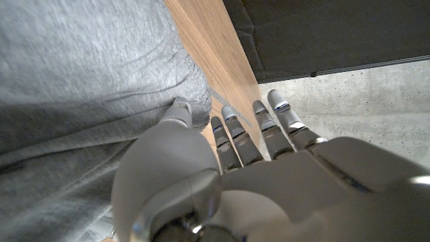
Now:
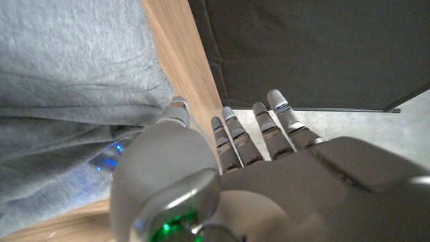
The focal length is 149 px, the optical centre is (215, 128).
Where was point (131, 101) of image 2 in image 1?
[161, 103]
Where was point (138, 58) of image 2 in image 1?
[159, 47]
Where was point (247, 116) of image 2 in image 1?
[287, 87]
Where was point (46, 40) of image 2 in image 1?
[43, 53]
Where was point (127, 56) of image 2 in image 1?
[145, 48]
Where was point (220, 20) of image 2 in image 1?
out of view
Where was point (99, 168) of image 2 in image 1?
hidden
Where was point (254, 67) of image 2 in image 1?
[295, 24]
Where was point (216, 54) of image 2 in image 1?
[245, 21]
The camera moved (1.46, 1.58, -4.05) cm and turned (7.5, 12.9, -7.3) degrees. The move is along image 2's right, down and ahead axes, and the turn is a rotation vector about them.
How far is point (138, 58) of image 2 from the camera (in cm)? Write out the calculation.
Same point in image 1: (159, 47)
Lens distortion: small, but non-square pixels can throw off triangulation
Depth by eye ≈ 16.9 cm
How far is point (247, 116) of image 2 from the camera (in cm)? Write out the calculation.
Same point in image 1: (287, 87)
Lens distortion: small
With the camera's turn undone = (287, 87) rotated by (-7.5, -12.9, 7.3) degrees = (251, 116)
Disparity in x = 251 - 247 = 4 px, too small to triangulate
Depth by eye ≈ 104.9 cm
